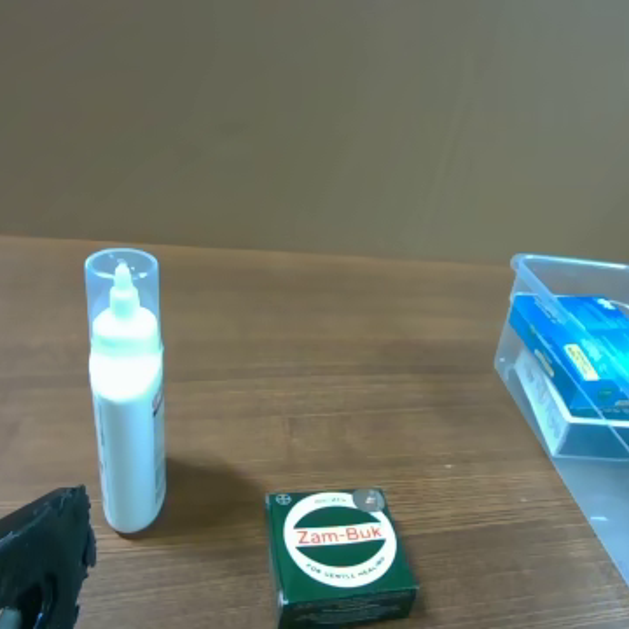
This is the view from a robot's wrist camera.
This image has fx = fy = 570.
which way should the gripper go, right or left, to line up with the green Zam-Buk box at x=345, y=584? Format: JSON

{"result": "left"}

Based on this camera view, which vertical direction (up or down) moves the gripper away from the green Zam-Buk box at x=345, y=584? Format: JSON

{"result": "up"}

